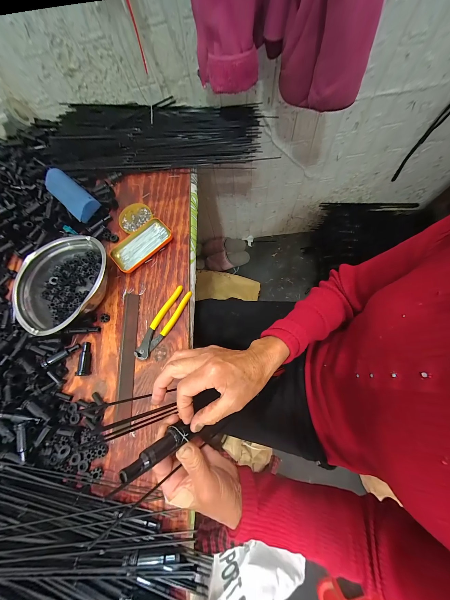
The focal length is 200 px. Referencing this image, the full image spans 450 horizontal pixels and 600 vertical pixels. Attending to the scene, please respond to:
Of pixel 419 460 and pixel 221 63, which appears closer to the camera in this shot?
pixel 419 460

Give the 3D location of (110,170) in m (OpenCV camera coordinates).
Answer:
(-0.322, -0.364, 0.556)

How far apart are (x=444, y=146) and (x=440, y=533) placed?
4.397ft

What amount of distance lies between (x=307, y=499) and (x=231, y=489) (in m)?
0.12

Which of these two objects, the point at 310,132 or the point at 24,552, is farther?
the point at 310,132

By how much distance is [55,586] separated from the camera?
273mm

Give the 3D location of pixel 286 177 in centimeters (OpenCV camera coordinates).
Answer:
(28.6, -56.6, 91.5)

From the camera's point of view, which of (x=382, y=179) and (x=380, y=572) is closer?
(x=380, y=572)

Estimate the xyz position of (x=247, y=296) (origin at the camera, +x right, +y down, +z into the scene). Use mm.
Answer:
(117, -21, 1049)

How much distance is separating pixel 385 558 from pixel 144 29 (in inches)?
39.97

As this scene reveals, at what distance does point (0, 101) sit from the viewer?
594 millimetres

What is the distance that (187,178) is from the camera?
539 millimetres

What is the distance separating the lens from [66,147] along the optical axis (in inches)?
22.00

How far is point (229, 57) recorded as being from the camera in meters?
0.38

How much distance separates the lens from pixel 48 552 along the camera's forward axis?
284mm

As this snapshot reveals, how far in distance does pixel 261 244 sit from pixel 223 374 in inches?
47.66

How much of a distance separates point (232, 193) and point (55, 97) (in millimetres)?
665

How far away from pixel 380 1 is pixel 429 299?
1.581 ft

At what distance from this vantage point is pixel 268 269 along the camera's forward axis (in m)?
1.26

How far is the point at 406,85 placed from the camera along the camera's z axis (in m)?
0.64

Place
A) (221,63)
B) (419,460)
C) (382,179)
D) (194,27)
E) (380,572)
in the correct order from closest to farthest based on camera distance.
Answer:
(419,460)
(380,572)
(221,63)
(194,27)
(382,179)

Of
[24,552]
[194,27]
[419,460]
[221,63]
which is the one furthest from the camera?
[194,27]

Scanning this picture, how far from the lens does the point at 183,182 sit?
53.1 cm
